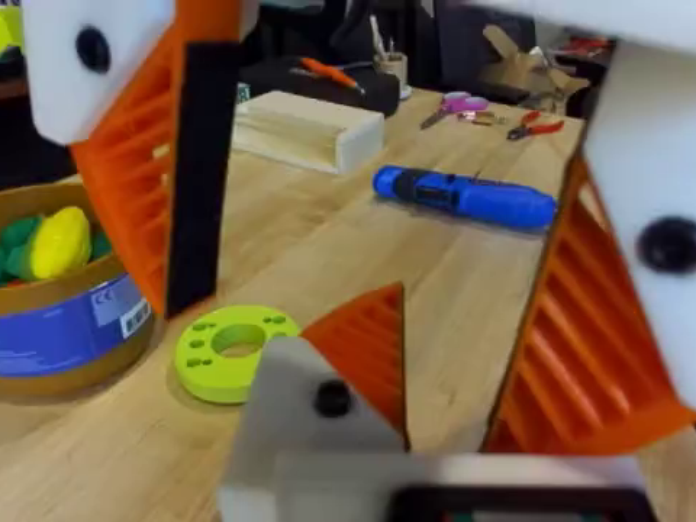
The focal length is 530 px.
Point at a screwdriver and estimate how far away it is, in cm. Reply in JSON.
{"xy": [467, 196], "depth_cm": 57.1}
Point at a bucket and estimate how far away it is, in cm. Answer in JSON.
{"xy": [25, 311], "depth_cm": 30.1}
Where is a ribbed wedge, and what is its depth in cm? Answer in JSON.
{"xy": [361, 355], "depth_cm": 14.0}
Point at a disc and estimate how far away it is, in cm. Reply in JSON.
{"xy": [235, 348], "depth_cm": 39.6}
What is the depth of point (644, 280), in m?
0.103
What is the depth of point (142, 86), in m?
0.149
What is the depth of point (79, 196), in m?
0.399
